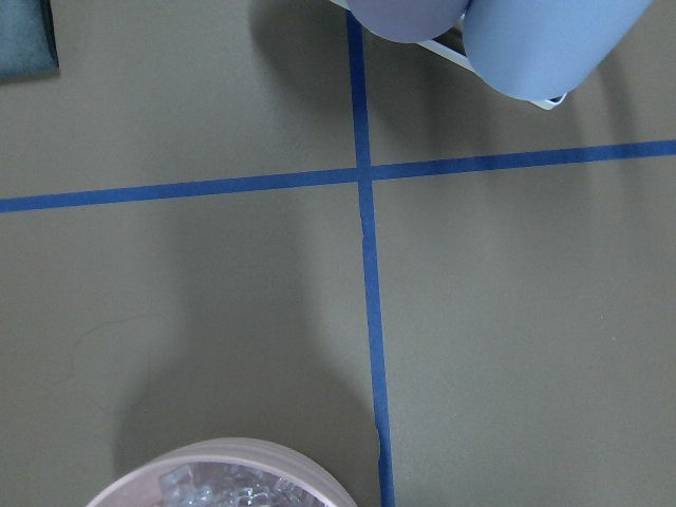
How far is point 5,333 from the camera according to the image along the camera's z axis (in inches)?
14.65

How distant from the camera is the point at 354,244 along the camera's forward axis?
0.349 m

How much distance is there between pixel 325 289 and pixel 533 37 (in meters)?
0.205

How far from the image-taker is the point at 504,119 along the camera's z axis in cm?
33.6

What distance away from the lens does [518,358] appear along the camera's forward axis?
0.345 m

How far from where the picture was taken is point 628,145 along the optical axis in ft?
1.086

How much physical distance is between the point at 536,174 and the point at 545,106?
0.150ft

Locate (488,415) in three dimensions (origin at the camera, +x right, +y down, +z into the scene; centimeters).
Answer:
(10.7, 11.7, 34.9)

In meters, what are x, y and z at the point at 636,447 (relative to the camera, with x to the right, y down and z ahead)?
(0.209, 0.138, 0.342)

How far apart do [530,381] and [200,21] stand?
13.67 inches

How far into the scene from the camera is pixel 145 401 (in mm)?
367

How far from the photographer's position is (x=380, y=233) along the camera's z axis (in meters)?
0.347

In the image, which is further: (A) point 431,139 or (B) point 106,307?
(B) point 106,307

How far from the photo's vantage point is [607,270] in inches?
13.27

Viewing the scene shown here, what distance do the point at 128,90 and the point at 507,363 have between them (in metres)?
0.336

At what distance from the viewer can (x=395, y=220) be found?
34.6 centimetres

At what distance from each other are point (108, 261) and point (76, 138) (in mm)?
93

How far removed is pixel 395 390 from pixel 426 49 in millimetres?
241

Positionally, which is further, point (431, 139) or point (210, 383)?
point (210, 383)

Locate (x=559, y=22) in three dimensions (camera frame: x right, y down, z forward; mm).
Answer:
(96, -100, 213)

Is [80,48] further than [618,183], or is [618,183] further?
[80,48]
